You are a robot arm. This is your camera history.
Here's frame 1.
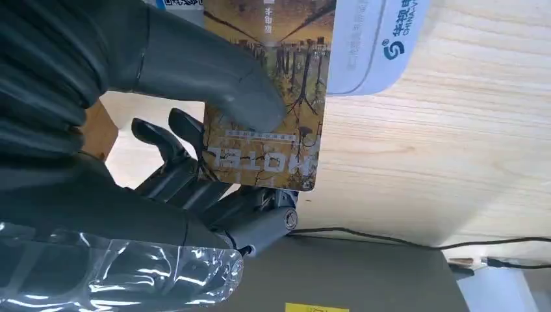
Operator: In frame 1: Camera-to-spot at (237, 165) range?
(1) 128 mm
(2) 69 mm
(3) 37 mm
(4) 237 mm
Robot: 1
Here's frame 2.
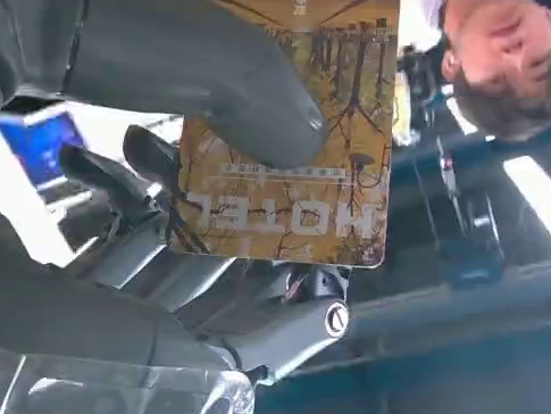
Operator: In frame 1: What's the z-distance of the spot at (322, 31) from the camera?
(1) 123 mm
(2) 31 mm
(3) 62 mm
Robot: 1
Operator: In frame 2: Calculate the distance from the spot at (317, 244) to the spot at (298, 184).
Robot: 15 mm
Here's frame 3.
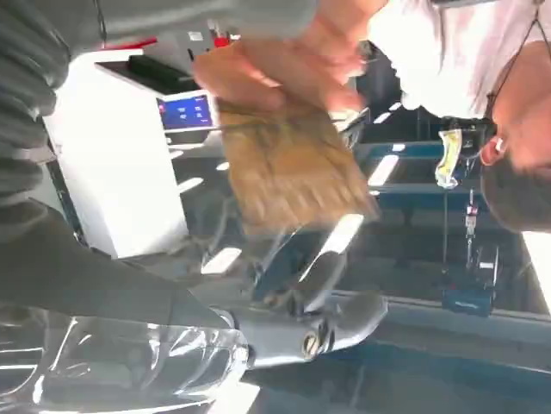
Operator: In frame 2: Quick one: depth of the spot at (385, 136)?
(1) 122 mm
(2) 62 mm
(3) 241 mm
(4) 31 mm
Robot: 1
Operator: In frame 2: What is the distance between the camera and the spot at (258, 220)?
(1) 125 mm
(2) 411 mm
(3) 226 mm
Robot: 1
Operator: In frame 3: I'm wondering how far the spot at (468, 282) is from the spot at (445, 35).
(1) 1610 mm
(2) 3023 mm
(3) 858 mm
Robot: 1
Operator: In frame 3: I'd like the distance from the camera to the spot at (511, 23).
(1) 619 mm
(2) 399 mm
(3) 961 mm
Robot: 1
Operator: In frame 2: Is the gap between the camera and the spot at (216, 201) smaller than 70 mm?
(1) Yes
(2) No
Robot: 2
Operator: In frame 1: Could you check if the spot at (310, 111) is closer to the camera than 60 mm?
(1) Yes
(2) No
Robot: 2
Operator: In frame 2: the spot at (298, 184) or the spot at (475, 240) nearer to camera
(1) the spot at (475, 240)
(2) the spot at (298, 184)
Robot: 2
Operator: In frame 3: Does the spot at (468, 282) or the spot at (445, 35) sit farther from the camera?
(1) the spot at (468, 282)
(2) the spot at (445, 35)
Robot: 1
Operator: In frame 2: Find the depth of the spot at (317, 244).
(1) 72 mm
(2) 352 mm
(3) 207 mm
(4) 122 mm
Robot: 4
